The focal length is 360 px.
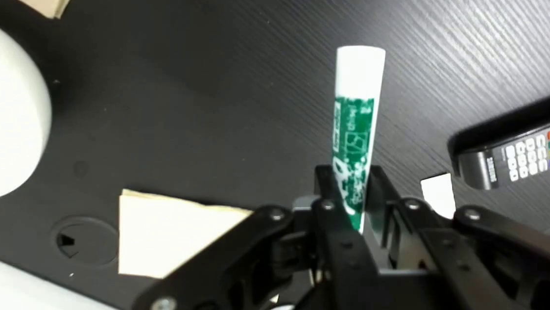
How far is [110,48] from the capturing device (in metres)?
0.249

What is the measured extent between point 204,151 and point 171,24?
101 millimetres

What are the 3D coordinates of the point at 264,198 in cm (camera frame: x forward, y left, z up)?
(32.5, 0.9, -3.9)

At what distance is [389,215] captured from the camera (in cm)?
12.8

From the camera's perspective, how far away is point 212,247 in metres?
0.104

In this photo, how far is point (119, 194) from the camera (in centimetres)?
31.8

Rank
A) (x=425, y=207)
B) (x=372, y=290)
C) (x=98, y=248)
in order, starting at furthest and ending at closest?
1. (x=98, y=248)
2. (x=425, y=207)
3. (x=372, y=290)

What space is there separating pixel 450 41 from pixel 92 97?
0.264 metres

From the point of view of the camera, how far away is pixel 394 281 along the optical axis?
0.090 meters

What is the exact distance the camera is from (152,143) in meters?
0.291

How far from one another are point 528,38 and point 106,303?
46.2 centimetres

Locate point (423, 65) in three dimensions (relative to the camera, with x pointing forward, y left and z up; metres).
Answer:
(0.262, -0.110, 0.066)

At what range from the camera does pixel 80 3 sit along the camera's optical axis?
0.764 feet

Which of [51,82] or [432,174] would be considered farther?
[432,174]

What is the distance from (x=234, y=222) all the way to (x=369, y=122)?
8.52 inches

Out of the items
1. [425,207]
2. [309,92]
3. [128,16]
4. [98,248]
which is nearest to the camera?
[425,207]

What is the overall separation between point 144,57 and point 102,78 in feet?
0.117

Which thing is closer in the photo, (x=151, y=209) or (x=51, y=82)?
(x=51, y=82)

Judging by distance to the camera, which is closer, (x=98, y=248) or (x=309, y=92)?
(x=309, y=92)

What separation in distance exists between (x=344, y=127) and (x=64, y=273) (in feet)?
1.166

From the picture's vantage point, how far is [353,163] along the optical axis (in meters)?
0.149

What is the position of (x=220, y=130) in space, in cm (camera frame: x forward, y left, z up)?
(28.7, 4.4, 1.9)

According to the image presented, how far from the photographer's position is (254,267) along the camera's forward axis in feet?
0.342
